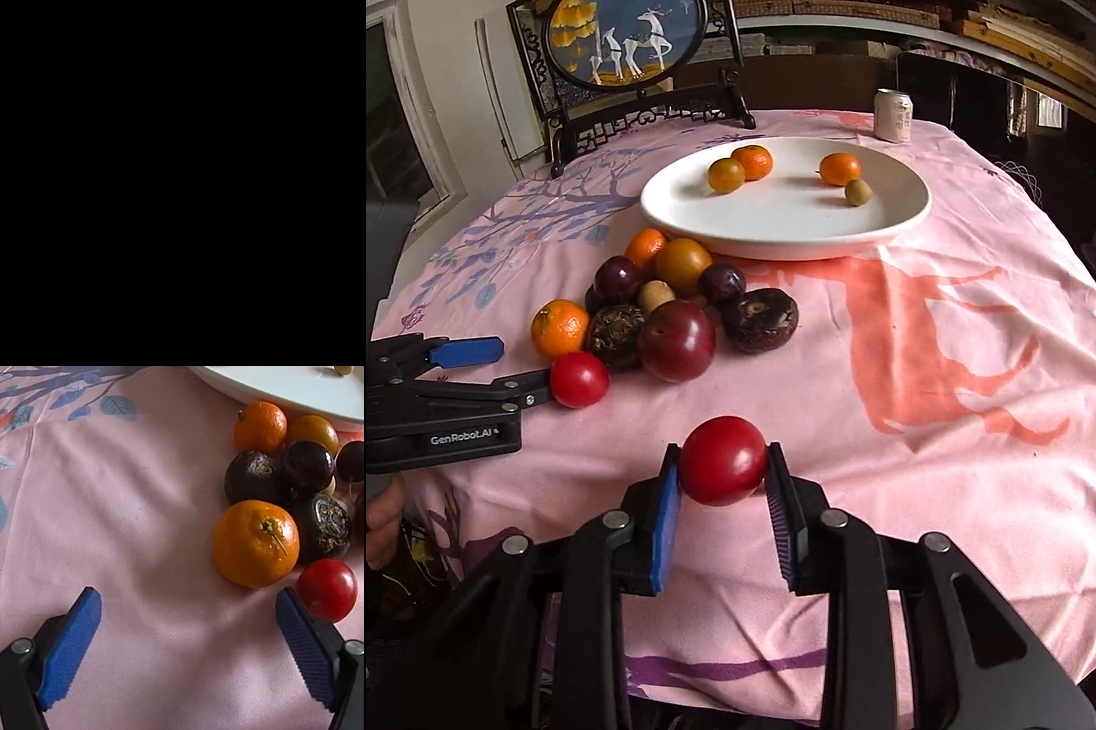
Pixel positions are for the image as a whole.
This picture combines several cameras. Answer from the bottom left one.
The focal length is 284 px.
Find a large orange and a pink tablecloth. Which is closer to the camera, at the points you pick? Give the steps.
Large orange: pixel (255, 541), depth ≈ 11.2 cm
Pink tablecloth: pixel (94, 509), depth ≈ 15.6 cm
Comparison: 11.2 < 15.6
Closer: large orange
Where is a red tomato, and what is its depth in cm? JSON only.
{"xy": [327, 588], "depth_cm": 11.0}
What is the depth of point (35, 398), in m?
0.224
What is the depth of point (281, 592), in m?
0.110
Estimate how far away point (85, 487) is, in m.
0.165
